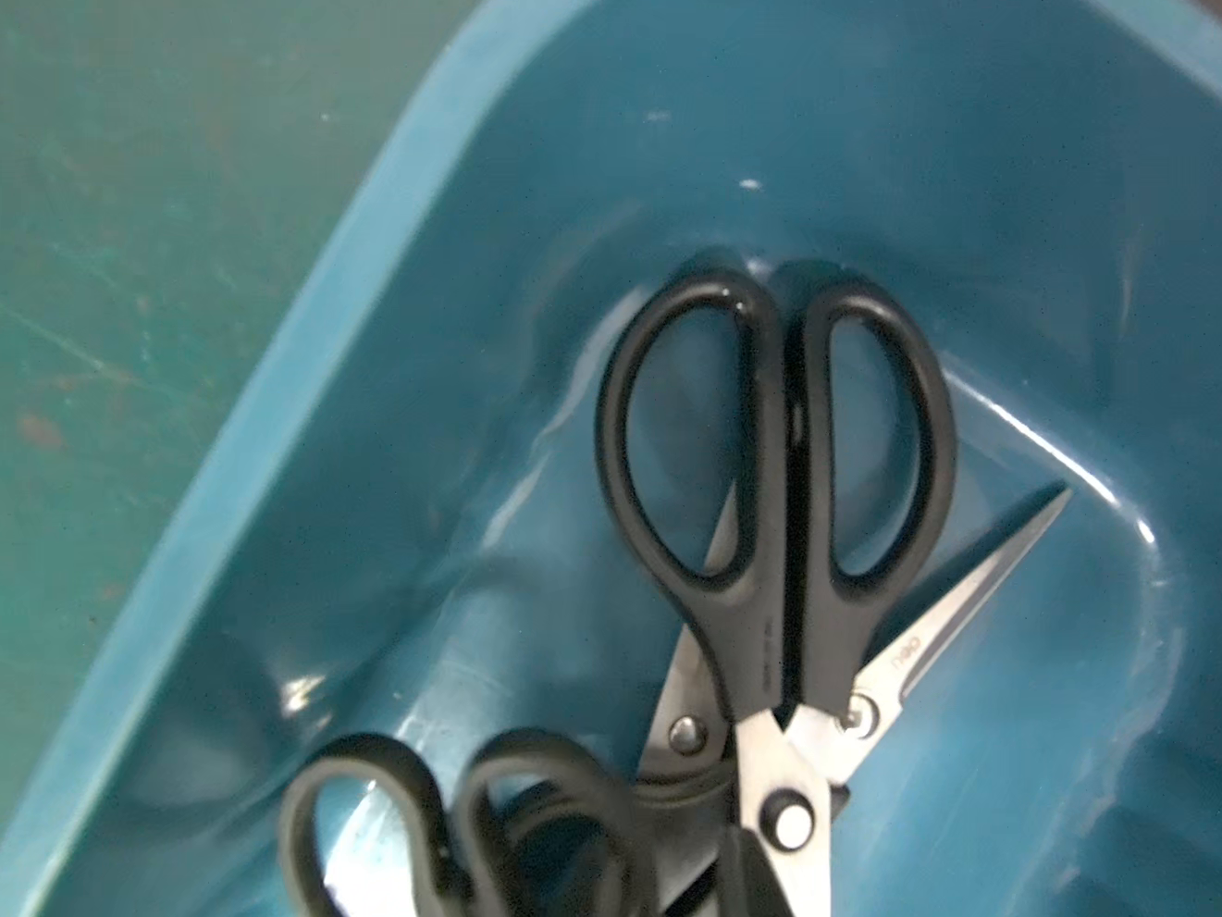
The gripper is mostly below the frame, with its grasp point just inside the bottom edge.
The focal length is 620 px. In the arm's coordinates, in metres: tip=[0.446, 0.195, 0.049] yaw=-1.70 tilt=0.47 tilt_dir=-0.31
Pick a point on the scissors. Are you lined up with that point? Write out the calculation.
Scissors: at (479, 913)
Going straight down, the gripper lands at: (650, 878)
Error right in the image: about -0.026 m
Error up in the image: about -0.002 m
Image right, in the arm's axes = (cos(yaw), sin(yaw)) = (cos(-1.70), sin(-1.70)) = (-0.129, -0.992)
Image up, in the arm's axes = (-sin(yaw), cos(yaw)) = (0.992, -0.129)
Move = error right * image right + error up * image up = -0.026 * (-0.129, -0.992) + (-0.002) * (0.992, -0.129) = (0.001, 0.026) m
Goal = tip + move = (0.446, 0.195) + (0.001, 0.026) = (0.447, 0.221) m
Distance to move = sqrt(0.001^2 + 0.026^2) = 0.026 m
Lined up (within 0.02 m)? 0.026 >= 0.02, so no
